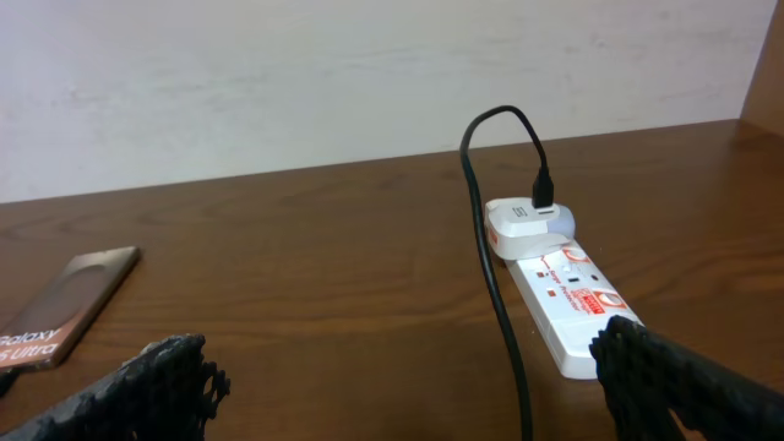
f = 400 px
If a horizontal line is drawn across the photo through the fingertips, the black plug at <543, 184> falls above it.
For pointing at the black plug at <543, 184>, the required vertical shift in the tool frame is down.
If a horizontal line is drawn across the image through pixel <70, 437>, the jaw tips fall above it.
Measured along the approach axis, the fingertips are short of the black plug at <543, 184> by 24.3cm.
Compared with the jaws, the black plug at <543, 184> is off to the right.
